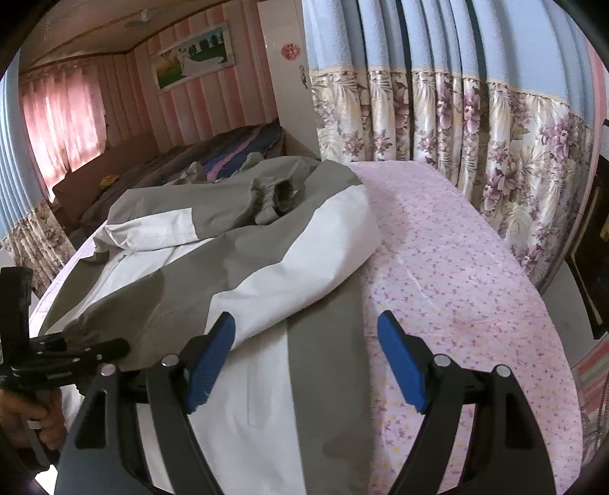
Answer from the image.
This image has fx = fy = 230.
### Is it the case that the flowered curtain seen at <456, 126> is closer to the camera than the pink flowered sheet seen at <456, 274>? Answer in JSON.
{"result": false}

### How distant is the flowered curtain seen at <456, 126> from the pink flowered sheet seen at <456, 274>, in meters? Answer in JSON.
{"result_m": 0.440}

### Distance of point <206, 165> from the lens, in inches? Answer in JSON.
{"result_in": 59.0}

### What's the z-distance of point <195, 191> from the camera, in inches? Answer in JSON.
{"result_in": 16.2}

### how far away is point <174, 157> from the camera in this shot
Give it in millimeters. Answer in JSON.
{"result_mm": 2232}

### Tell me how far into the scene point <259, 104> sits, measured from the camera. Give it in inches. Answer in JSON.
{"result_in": 104.2}

